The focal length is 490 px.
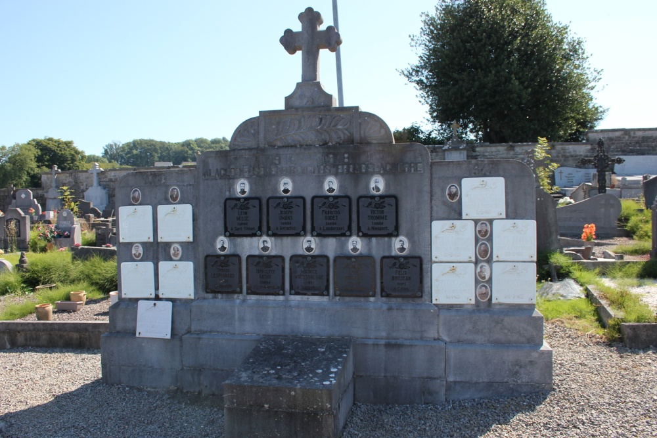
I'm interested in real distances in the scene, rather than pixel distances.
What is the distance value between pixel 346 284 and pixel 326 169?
1.08 metres

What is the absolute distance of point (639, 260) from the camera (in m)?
9.38

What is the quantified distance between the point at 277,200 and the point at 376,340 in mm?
1576

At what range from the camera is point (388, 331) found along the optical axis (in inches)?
172

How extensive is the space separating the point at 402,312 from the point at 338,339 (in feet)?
2.08

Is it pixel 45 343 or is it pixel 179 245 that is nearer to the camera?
pixel 179 245

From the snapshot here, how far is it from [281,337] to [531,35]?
25.0m

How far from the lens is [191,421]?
4.01 m

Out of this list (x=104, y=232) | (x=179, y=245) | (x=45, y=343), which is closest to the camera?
(x=179, y=245)

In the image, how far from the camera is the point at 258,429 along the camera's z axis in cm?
347

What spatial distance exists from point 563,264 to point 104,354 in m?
7.05

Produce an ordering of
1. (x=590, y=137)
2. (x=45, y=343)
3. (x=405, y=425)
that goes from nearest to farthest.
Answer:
(x=405, y=425), (x=45, y=343), (x=590, y=137)

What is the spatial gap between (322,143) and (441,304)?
6.05ft

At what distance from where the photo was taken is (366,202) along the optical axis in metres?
4.40

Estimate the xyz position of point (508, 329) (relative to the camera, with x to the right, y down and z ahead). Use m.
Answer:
(1.58, 0.97, 4.27)

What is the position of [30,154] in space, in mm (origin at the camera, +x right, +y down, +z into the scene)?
(-27469, -5936, 44750)

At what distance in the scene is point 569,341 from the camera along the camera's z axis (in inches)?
212

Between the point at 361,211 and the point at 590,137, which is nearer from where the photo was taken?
the point at 361,211

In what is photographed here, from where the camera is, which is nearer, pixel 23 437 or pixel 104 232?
pixel 23 437

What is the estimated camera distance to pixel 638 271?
27.0 ft

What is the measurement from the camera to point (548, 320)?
611cm

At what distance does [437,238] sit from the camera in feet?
14.4

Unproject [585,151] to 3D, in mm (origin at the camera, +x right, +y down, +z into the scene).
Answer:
(12504, -3298, 23656)
